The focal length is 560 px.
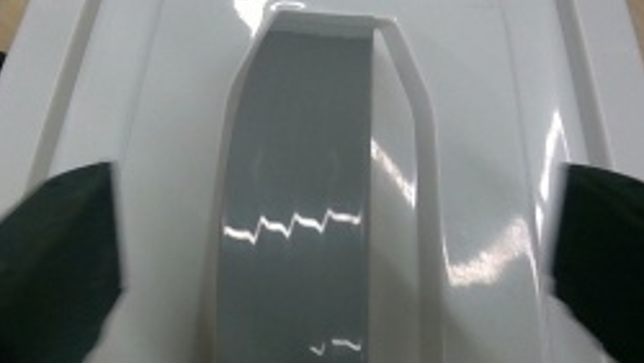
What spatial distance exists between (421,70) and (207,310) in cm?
8.6

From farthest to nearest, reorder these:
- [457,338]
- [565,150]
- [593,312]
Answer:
1. [565,150]
2. [457,338]
3. [593,312]

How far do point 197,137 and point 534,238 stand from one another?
88 millimetres

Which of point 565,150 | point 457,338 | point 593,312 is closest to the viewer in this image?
point 593,312

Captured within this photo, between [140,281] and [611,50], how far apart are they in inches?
5.50

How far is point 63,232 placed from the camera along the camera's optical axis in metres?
0.070

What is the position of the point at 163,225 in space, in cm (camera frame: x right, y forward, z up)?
(-3.7, 12.9, -1.0)

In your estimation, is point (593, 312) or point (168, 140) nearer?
point (593, 312)

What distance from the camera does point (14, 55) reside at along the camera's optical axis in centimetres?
14.3

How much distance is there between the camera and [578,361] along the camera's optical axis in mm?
130

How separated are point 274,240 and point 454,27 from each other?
102mm

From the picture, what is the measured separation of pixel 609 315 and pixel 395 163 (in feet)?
0.224

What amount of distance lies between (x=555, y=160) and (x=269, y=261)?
3.68 inches

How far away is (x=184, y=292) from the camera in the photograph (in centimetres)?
12.3

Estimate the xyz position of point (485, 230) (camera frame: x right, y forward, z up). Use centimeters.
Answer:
(4.0, 14.0, -1.2)

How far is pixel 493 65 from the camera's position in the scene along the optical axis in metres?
0.160

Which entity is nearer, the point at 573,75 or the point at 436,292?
the point at 436,292

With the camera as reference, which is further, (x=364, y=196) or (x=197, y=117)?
(x=197, y=117)

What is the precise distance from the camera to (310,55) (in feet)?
0.374

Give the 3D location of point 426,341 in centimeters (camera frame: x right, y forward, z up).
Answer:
(2.3, 12.9, -3.6)

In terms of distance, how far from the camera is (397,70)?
0.511ft

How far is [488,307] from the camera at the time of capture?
0.437 feet

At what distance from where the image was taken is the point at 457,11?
0.166m
